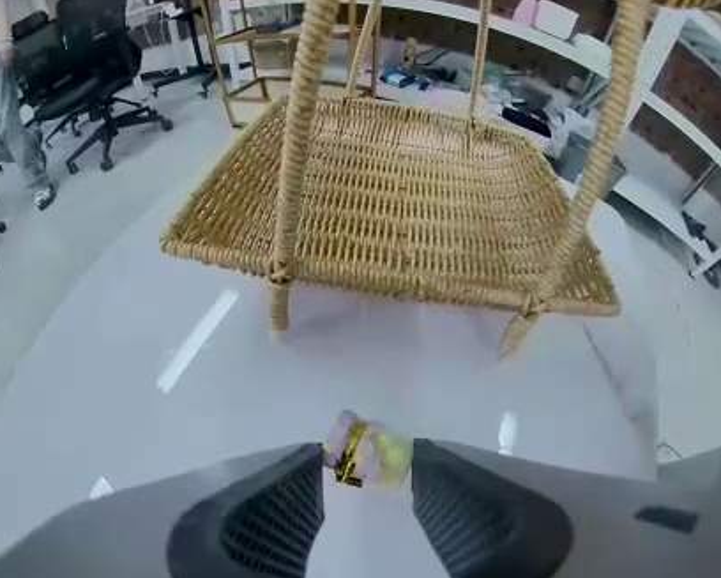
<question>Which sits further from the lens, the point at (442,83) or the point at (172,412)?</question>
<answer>The point at (442,83)</answer>
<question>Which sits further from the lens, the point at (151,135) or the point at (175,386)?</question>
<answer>The point at (151,135)</answer>
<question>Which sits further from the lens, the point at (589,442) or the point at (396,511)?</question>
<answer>The point at (589,442)</answer>
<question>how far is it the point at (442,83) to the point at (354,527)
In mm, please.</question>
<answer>Around 1676 mm</answer>
